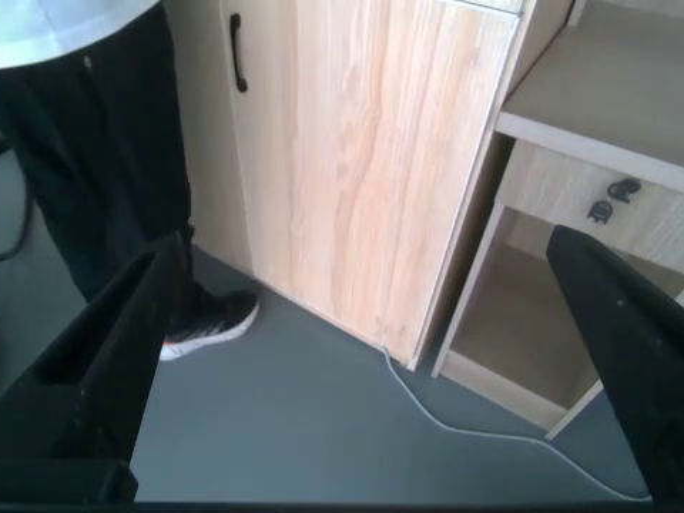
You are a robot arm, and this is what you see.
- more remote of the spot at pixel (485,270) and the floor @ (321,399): The floor @ (321,399).
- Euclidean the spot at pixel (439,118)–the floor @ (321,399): 66.6cm.
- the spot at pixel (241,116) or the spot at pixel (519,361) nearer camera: The spot at pixel (241,116).
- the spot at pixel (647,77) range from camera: 68.9cm.
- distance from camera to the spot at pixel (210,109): 86.8cm.
